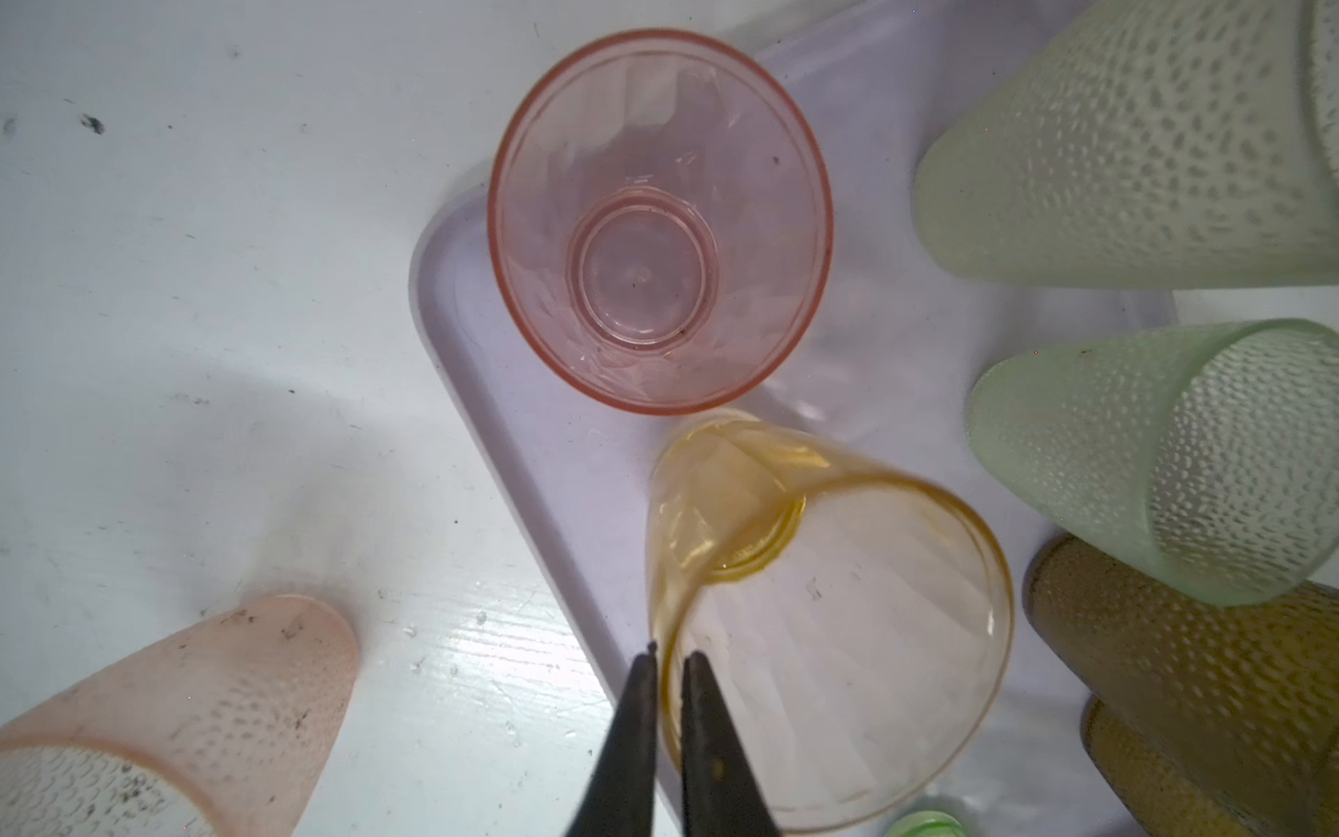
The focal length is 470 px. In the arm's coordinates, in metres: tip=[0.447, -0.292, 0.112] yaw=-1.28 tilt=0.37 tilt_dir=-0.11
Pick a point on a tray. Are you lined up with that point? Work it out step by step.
Tray: pixel (895, 65)
Spot straight below the gripper: (626, 513)
Offset right in the image ≈ 0.102 m
Offset up in the image ≈ 0.158 m
Image right, in the arm's axes = (cos(yaw), sin(yaw)) = (cos(-1.28), sin(-1.28)) = (0.287, -0.958)
Image up, in the arm's axes = (-sin(yaw), cos(yaw)) = (0.958, 0.287)
Move = offset right · image right + offset up · image up = 0.102 · (0.287, -0.958) + 0.158 · (0.958, 0.287) = (0.181, -0.052) m
Target = tip + move = (0.447, -0.292) + (0.181, -0.052) = (0.628, -0.344) m
Length of the move = √(0.181² + (-0.052)²) = 0.188 m
Lined up (within 0.02 m)? 0.188 ≥ 0.02, so no
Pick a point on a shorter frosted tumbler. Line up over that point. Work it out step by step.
Shorter frosted tumbler: pixel (183, 745)
Spot straight below the gripper: (626, 513)
Offset right in the image ≈ -0.108 m
Offset up in the image ≈ -0.023 m
Image right, in the arm's axes = (cos(yaw), sin(yaw)) = (cos(-1.28), sin(-1.28)) = (0.287, -0.958)
Image up, in the arm's axes = (-sin(yaw), cos(yaw)) = (0.958, 0.287)
Move = offset right · image right + offset up · image up = -0.108 · (0.287, -0.958) + (-0.023) · (0.958, 0.287) = (-0.053, 0.097) m
Target = tip + move = (0.447, -0.292) + (-0.053, 0.097) = (0.394, -0.195) m
Length of the move = √((-0.053)² + 0.097²) = 0.111 m
Lined up before moving (within 0.02 m)? 0.111 ≥ 0.02, so no
